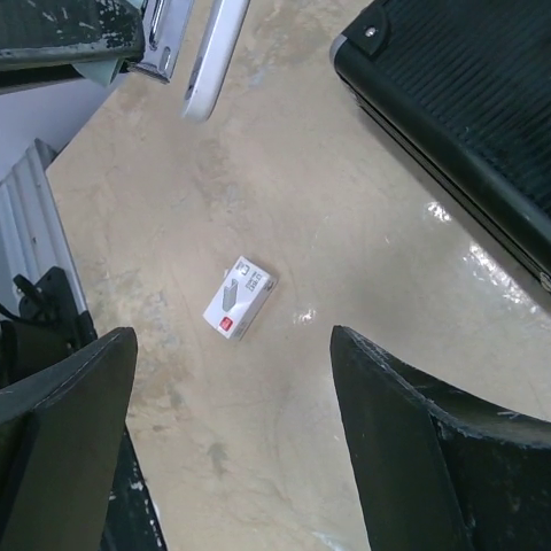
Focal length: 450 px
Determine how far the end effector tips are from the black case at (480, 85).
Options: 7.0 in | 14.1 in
7.0 in
